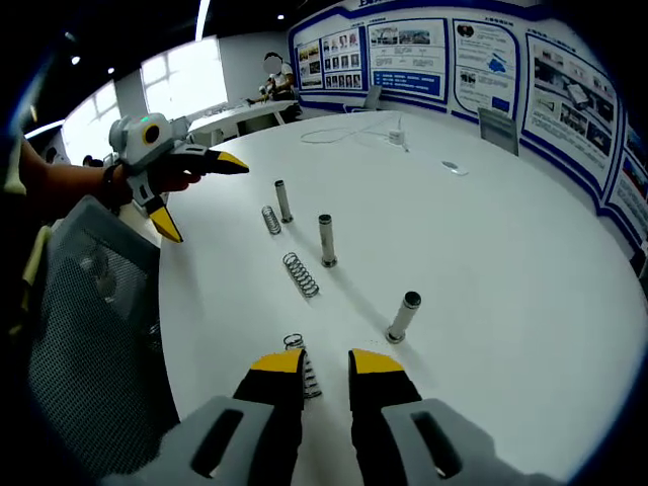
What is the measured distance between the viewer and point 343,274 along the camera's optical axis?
213 mm

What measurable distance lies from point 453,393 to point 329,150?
20.32 inches

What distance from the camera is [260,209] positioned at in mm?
310

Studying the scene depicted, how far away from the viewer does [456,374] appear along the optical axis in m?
0.129

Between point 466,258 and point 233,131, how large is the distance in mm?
4615

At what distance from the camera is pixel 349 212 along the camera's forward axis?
0.946 feet

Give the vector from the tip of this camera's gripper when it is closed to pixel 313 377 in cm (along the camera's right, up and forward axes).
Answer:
(-1.5, -3.4, 1.7)

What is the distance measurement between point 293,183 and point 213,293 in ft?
0.775

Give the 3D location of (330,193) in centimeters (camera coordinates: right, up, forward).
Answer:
(0.5, 8.9, 32.7)

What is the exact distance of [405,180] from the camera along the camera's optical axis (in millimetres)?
352

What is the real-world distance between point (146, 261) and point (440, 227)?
0.429 meters

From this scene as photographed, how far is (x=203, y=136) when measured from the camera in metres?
2.091

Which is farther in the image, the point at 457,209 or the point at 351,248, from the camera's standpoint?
the point at 457,209

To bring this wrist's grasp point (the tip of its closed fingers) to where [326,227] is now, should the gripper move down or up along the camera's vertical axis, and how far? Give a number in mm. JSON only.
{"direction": "up", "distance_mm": 82}

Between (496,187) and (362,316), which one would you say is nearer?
(362,316)

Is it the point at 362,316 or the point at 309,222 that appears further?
the point at 309,222

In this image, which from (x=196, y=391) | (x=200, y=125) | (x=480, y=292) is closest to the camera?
(x=196, y=391)

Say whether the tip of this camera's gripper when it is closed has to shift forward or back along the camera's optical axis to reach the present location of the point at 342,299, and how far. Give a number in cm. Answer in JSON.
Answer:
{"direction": "forward", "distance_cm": 6.7}

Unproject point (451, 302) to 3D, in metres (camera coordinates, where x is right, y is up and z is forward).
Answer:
(0.119, -0.050, 0.178)

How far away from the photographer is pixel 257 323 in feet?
0.584

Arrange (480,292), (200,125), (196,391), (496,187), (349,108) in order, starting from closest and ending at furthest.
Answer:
(196,391) → (480,292) → (496,187) → (200,125) → (349,108)

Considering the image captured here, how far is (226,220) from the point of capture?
0.973 ft

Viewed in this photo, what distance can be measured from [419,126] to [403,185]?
618 millimetres

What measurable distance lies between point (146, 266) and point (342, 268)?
0.948ft

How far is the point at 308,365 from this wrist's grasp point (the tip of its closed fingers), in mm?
42

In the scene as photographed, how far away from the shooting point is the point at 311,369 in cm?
14.7

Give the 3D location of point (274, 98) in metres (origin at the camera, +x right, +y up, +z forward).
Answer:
(-0.702, 2.028, 2.259)
